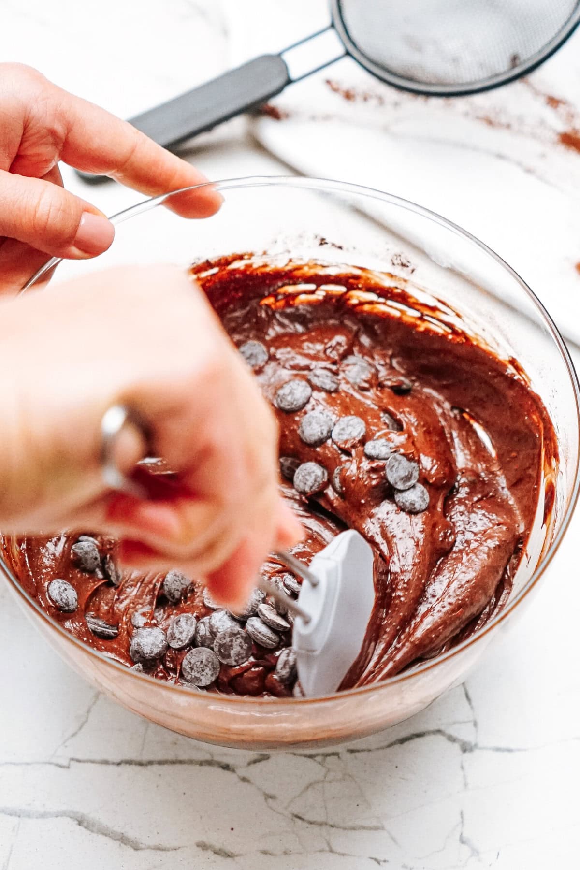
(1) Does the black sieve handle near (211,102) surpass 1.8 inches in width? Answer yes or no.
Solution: No
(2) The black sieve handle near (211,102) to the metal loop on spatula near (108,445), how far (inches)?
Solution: ~12.1 inches
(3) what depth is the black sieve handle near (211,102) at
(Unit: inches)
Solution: Looks like 23.5 inches.
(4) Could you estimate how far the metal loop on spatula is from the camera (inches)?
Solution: About 13.4 inches.
